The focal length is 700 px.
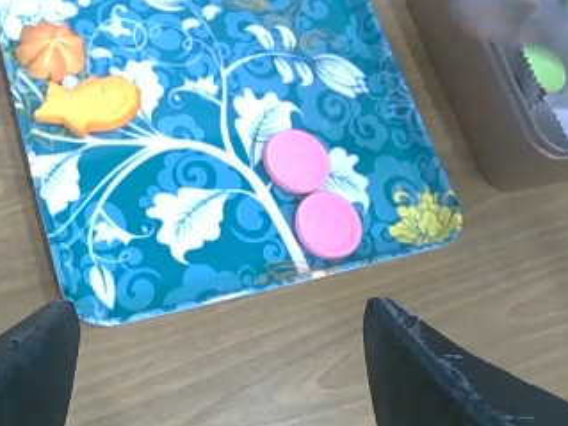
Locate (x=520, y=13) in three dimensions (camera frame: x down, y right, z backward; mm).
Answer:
(-116, 137, -419)

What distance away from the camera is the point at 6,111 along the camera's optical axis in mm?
394

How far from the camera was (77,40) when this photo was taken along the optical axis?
418 millimetres

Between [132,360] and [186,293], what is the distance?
0.158ft

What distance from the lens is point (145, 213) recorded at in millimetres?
397

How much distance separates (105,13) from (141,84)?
0.06 metres

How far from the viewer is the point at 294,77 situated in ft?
1.57

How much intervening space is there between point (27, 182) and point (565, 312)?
0.36 metres

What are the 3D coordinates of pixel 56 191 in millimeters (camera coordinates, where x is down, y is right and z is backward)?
(-12, -128, -383)

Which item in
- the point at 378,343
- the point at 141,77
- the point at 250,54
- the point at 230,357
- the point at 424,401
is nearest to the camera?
the point at 424,401

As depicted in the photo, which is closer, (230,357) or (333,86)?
(230,357)

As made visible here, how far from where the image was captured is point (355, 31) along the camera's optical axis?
1.695ft

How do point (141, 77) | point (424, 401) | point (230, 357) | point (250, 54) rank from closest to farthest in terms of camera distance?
point (424, 401) < point (230, 357) < point (141, 77) < point (250, 54)

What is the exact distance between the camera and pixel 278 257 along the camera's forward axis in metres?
0.42

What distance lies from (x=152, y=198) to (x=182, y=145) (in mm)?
42

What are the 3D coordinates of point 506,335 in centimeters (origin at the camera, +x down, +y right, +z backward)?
(8.0, 14.4, -46.4)

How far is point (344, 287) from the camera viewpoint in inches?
17.00

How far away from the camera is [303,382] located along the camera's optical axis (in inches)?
15.64

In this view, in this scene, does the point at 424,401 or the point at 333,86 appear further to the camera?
the point at 333,86

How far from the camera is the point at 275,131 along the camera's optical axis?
1.488 ft

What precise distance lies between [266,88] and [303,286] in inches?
5.34

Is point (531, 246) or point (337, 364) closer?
point (337, 364)

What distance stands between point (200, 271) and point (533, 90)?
11.52 inches
